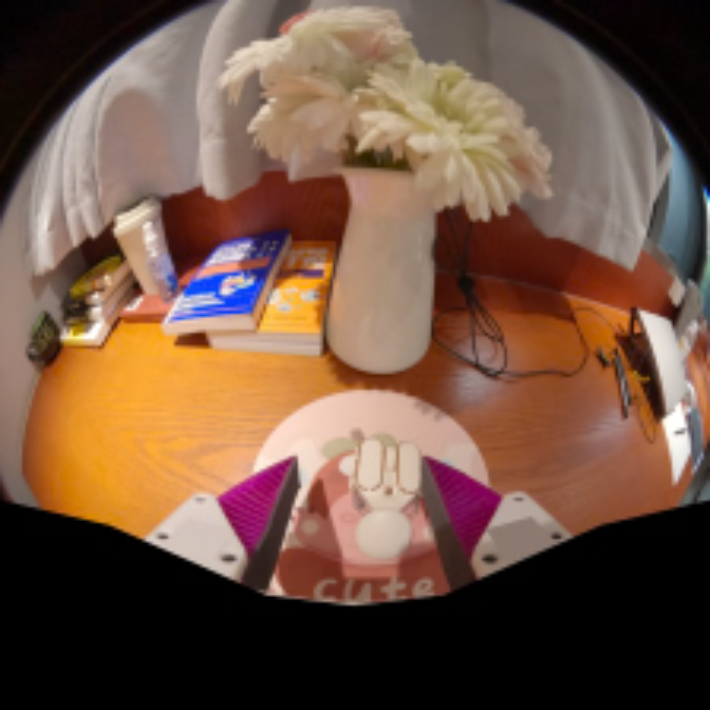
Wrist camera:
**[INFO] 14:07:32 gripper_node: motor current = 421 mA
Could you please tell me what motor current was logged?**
The logged motor current was 421 mA.

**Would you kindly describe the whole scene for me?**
A gripper with purple and black fingers reaches over a wooden desk towards a pale object on a pink mat. Behind it are a white vase of large pale flowers, some books, a paper-style cup and dark cables. A light curtain hangs at the back.

**depth check: the tall white vase near (381, 280) beyond the mouse near (385, 486)? True or false?**
True.

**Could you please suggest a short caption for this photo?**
Gripper over a wooden desk

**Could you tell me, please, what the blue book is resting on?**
The blue book is resting partly on an orange and white book.

